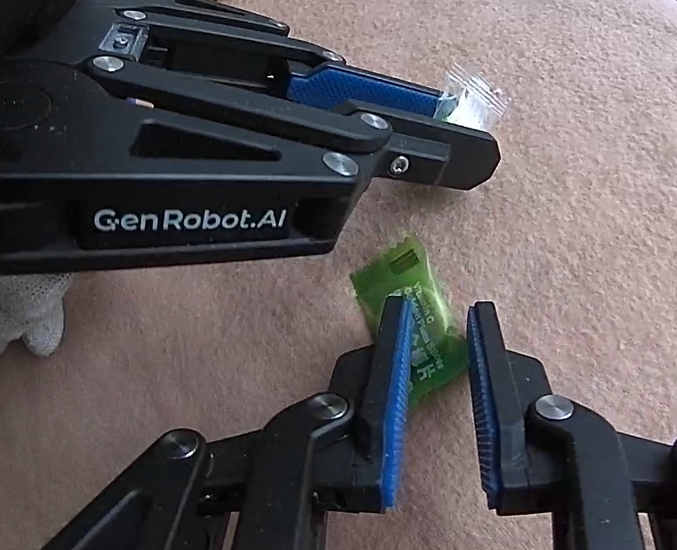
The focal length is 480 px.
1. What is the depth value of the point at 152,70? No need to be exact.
About 0.09 meters from the camera.
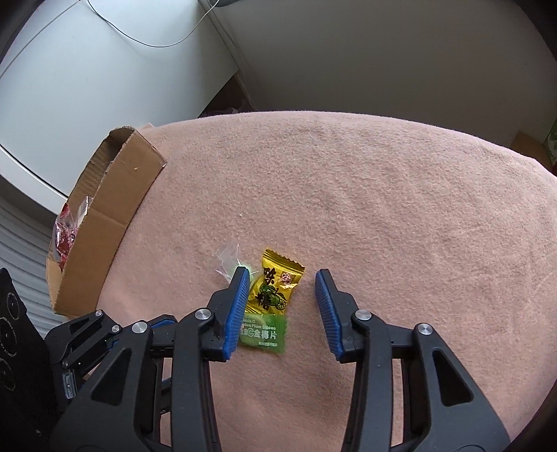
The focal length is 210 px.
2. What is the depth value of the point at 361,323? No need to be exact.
About 0.07 meters from the camera.
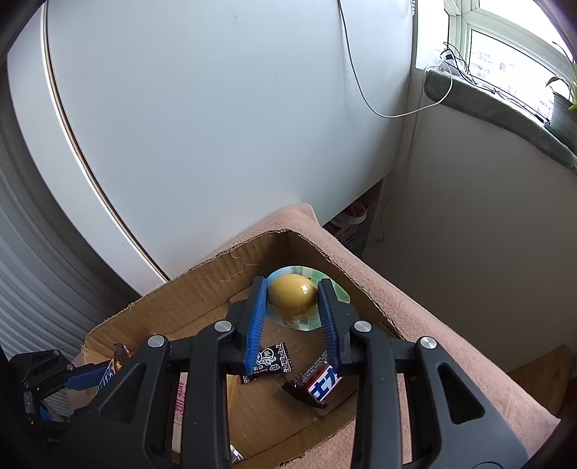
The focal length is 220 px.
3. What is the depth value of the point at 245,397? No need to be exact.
About 0.15 meters from the camera.
